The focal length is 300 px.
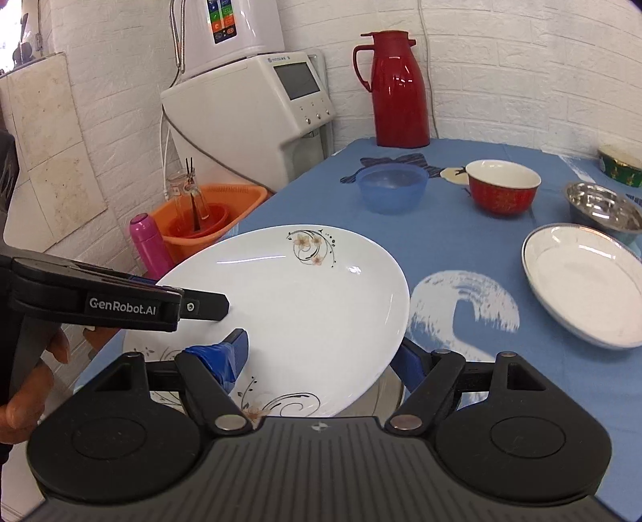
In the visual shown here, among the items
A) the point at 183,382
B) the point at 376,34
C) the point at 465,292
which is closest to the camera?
the point at 183,382

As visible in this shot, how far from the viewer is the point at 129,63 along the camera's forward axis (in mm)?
644

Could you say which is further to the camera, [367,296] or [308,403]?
[367,296]

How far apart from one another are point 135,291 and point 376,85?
0.691 m

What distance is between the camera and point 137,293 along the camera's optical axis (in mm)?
110

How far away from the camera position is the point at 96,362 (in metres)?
0.244

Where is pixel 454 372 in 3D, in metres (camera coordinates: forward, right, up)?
(0.076, 0.039, -0.032)

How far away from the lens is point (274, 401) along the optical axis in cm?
12.9

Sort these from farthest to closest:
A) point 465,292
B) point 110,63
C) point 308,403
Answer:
point 110,63 > point 465,292 > point 308,403

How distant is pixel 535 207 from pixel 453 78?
454 millimetres

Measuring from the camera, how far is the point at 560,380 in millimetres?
156

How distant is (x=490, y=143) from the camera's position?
2.066 feet

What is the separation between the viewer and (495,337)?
8.10 inches

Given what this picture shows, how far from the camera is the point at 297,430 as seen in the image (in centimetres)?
5.5

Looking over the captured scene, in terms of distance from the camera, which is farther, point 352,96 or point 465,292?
point 352,96

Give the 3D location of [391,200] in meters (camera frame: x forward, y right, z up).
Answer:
(0.373, 0.091, 0.078)

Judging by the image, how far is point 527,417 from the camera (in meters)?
0.049

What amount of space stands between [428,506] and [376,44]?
76.0 cm

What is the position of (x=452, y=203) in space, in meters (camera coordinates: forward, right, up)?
(0.394, 0.188, 0.082)

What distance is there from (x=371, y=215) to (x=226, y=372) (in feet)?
1.089

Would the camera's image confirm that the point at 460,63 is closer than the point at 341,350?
No

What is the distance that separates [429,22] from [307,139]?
1.552 feet

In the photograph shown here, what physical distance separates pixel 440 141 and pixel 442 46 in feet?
0.844
